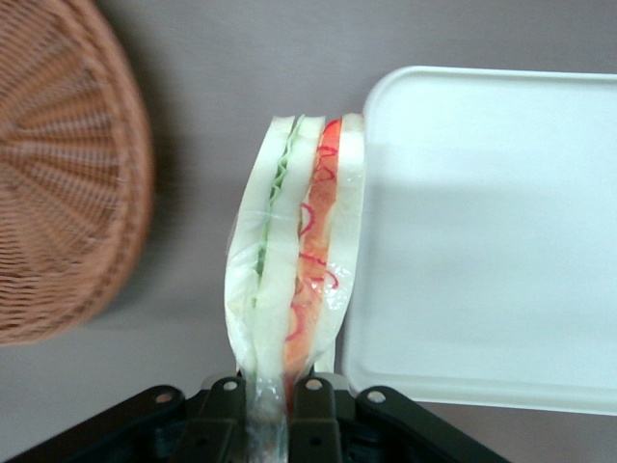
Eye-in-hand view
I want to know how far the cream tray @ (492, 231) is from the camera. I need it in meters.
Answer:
0.284
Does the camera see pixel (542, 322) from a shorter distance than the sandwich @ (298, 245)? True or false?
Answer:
False
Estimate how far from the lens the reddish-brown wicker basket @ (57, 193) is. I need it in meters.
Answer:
0.280
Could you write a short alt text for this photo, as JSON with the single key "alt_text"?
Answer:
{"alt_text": "A gripper holding a wrapped sandwich above a table, between a round woven basket and a rectangular tray"}
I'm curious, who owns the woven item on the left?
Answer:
The photo doesn't show who owns it, so I can't tell.
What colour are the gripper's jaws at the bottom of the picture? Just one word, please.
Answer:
Black
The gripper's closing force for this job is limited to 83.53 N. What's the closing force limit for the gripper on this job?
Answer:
The closing force is limited to 83.53 N.
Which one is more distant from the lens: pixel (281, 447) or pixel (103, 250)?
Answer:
pixel (103, 250)
